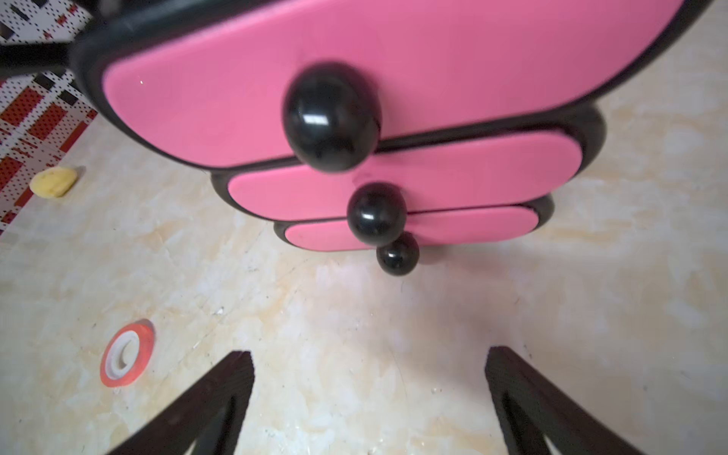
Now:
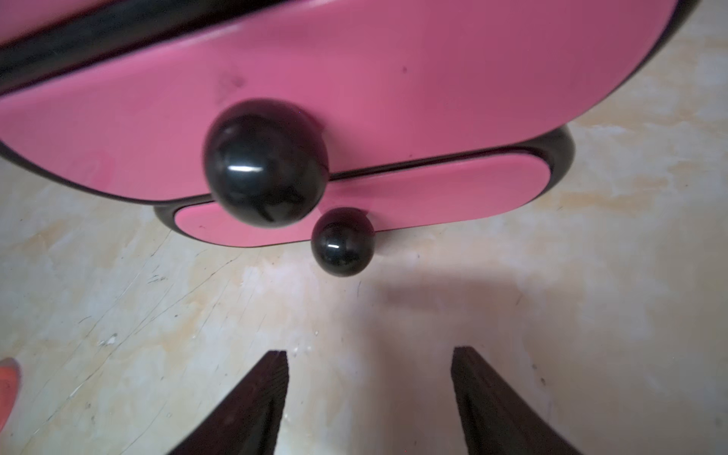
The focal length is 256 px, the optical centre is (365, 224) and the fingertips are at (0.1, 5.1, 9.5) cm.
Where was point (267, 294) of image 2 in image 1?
[335, 285]
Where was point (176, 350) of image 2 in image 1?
[269, 321]
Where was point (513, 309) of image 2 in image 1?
[512, 307]
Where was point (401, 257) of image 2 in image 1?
[434, 266]
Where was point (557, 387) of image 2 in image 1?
[540, 360]
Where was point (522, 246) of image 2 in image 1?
[521, 263]
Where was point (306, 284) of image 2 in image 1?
[364, 280]
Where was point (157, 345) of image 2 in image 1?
[255, 316]
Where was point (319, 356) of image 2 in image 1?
[373, 330]
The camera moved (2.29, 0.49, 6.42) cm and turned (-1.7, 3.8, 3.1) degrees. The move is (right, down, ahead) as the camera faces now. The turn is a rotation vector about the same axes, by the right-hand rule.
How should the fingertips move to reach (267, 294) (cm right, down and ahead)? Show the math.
Match in image 1: (335, 285)
Lens distortion: small
Without the rotation = (335, 285) rotated by (1.7, -3.8, -3.1) degrees = (321, 280)
Disparity in x = 321 - 267 = 54 px
Pixels from centre = 321 - 365 = -44 px
Depth = (focal length * move right - pixels from centre * move ahead) / disparity = (256 * 2.29 - (-44) * 6.42) / 54 = (586.24 - (-282.48)) / 54 = 868.72 / 54 = 16.1 cm
Right of the camera ~ -6.2 cm
Down from the camera ~ 4.1 cm
From the fingertips = (right, down, depth) - fingertips = (-6.2, 4.1, 16.1) - (0.1, 5.1, 9.5) = (-6.3, -1.0, 6.6) cm
Between the fingers? no
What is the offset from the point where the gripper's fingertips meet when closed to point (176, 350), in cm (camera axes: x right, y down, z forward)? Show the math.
Match in image 1: (269, 321)
Lens distortion: small
Without the rotation = (269, 321) rotated by (1.7, -3.8, -3.1) degrees = (256, 320)
Disparity in x = 256 - 176 = 80 px
Pixels from centre = 256 - 365 = -109 px
Depth = (focal length * move right - pixels from centre * move ahead) / disparity = (256 * 2.29 - (-109) * 6.42) / 80 = (586.24 - (-699.78)) / 80 = 1286.02 / 80 = 16.1 cm
Right of the camera ~ -11.9 cm
Down from the camera ~ 7.5 cm
From the fingertips = (right, down, depth) - fingertips = (-11.9, 7.5, 16.1) - (0.1, 5.1, 9.5) = (-12.0, 2.4, 6.6) cm
Between the fingers? no
